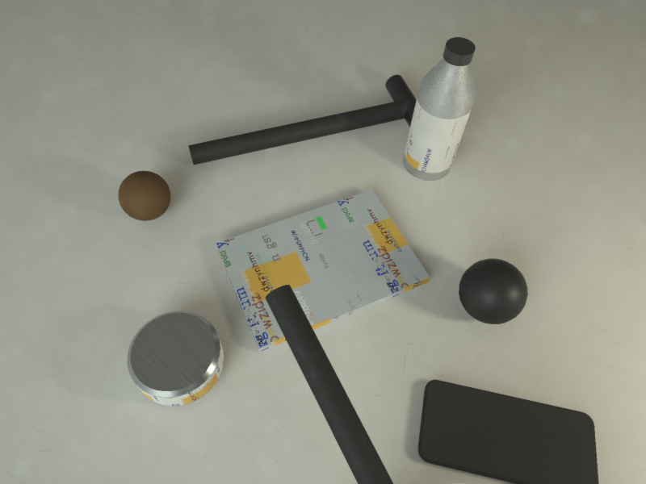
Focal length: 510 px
Does the camera see the hammer at 312,127 at a greater distance than the ball at 492,291? True or false?
Answer:
True.
Does the camera see the surface at 442,165 at a greater distance than the can at 175,358? True or false?
Answer:
True.
Does the camera see the surface at 445,436 at a greater distance than the surface at 434,114? True or false?
Answer:
False.
How much distance separates the camera from the surface at 304,441? Round it.
Answer:
18 inches.
